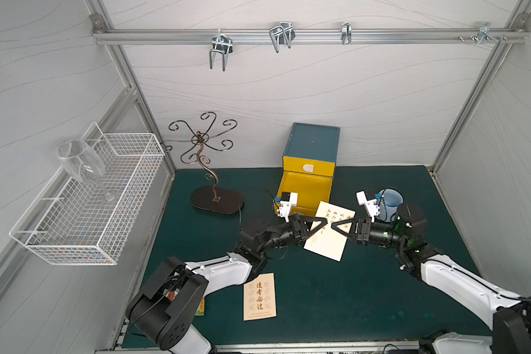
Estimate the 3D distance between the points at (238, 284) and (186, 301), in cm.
19.2
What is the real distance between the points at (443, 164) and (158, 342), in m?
1.233
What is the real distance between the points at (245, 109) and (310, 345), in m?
0.830
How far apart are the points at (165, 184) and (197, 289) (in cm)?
87.8
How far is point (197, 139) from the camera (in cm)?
87.7
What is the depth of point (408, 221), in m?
0.625
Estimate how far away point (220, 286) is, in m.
0.565
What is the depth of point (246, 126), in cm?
110.9
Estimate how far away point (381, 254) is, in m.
0.711
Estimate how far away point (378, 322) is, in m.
0.823
